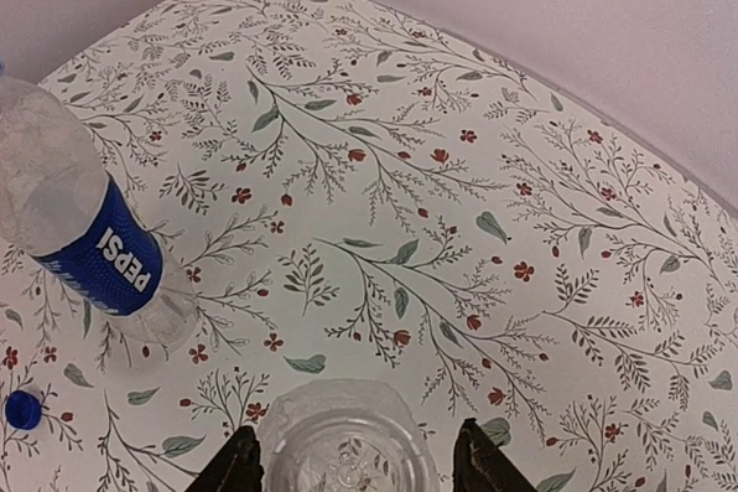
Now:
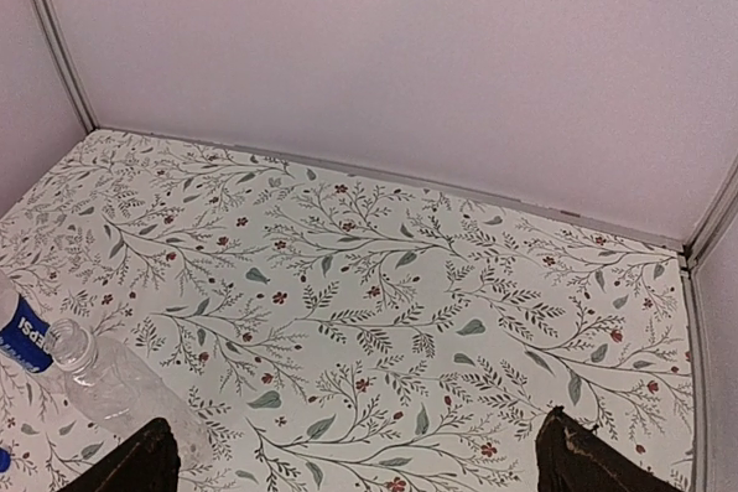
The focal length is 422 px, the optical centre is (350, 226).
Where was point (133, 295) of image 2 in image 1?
[287, 200]
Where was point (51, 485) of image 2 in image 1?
[103, 478]
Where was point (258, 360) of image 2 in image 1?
[486, 363]
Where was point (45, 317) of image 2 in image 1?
[132, 199]
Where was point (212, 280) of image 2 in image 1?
[423, 213]
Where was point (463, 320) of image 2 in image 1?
[716, 368]
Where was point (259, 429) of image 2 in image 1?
hidden
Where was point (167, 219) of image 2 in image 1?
[352, 98]
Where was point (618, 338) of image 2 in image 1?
out of view
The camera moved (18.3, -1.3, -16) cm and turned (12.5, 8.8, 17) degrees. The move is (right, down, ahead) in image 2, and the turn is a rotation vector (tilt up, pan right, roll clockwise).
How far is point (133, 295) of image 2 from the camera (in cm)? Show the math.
Same point in image 1: (287, 200)
Lens distortion: too large to triangulate
Depth ≈ 48.5 cm
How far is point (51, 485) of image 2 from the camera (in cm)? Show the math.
Same point in image 1: (103, 478)
Lens distortion: too large to triangulate
Depth ≈ 31.0 cm
